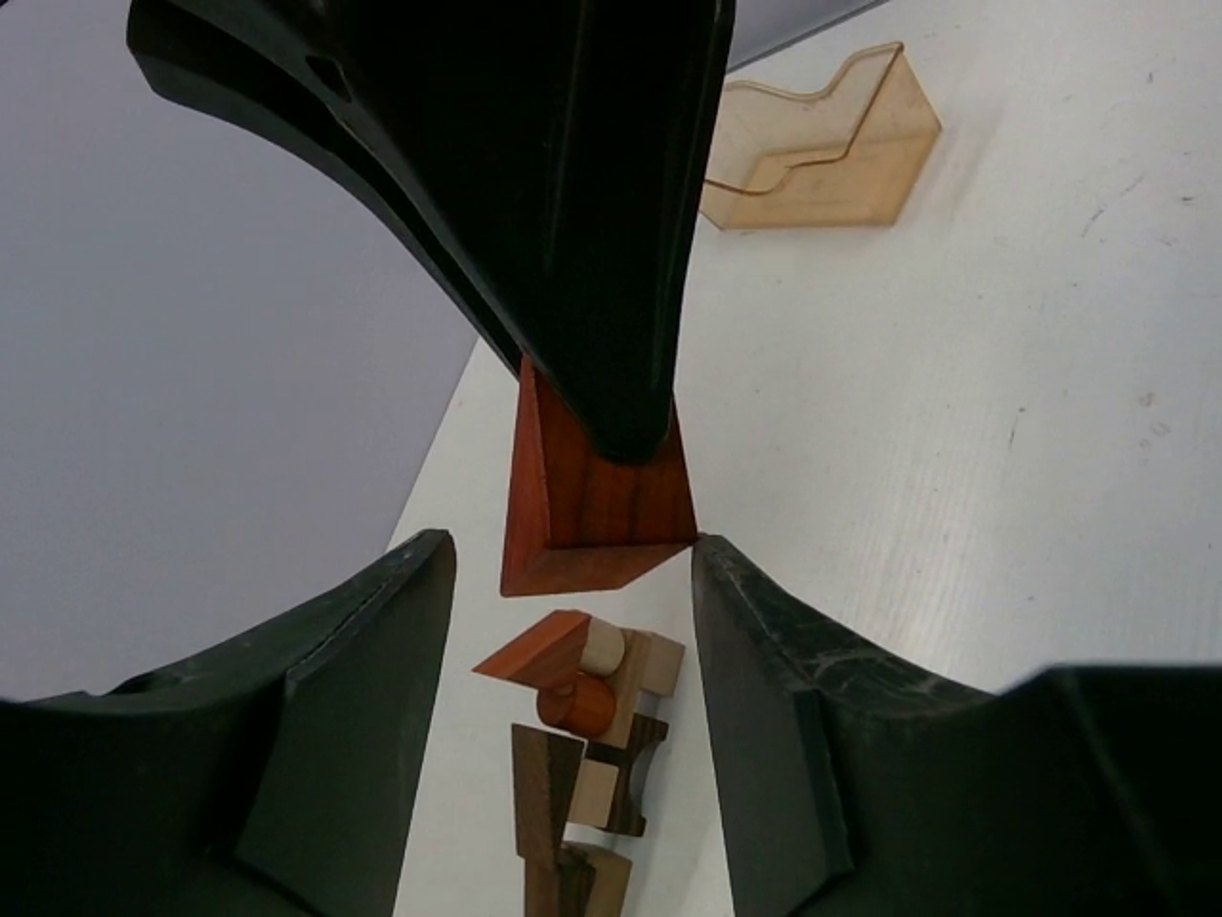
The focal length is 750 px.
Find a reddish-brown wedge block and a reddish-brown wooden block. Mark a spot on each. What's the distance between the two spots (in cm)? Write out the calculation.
Reddish-brown wedge block: at (541, 658), depth ≈ 35.7 cm
Reddish-brown wooden block: at (592, 524), depth ≈ 13.4 cm
Gap across the image ≈ 8.5 cm
Depth gap = 35.7 - 13.4 = 22.3 cm
Total distance = √(gap across the image² + depth gap²) = √(8.5² + 22.3²) = 23.9 cm
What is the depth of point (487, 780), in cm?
49.4
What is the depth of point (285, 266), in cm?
65.6
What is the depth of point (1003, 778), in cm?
3.9
